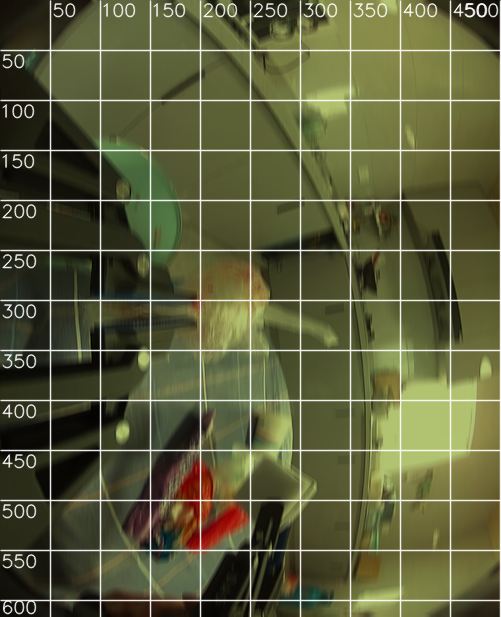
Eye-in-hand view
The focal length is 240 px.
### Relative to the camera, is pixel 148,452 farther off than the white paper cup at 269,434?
No

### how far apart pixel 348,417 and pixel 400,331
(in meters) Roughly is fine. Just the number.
0.97

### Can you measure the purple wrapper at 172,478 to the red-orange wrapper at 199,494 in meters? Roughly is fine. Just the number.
0.04

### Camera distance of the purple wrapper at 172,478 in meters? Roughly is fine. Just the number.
0.20

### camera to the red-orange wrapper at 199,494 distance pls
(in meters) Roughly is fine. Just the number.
0.21

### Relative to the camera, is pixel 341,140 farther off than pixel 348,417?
No

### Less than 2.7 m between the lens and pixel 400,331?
Yes

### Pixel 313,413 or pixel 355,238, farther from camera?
pixel 355,238

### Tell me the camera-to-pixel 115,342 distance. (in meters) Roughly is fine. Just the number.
0.07

